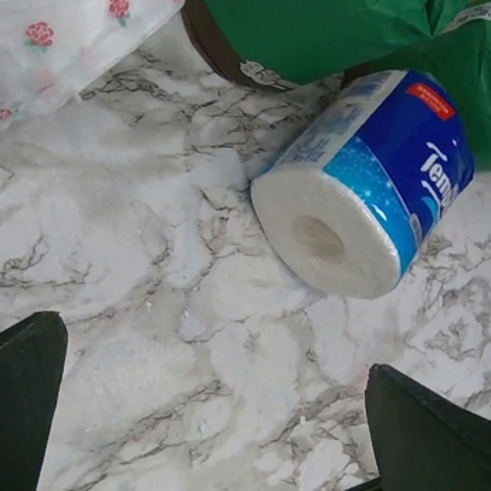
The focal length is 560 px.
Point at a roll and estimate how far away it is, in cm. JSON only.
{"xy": [348, 205], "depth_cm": 31.1}
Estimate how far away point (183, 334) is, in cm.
36.4
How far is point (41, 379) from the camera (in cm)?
13.8
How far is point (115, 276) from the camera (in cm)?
33.2
